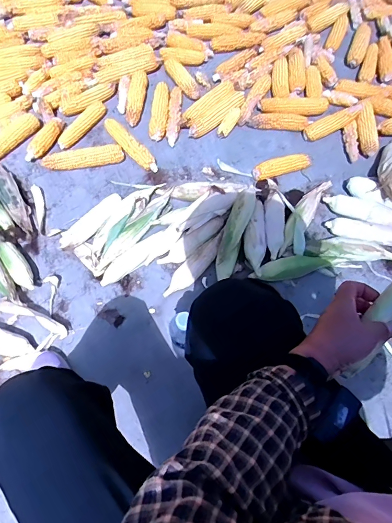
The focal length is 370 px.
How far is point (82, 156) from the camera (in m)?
1.036
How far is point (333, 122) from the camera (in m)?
1.083
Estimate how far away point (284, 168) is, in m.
1.026
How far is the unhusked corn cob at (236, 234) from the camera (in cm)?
92.1
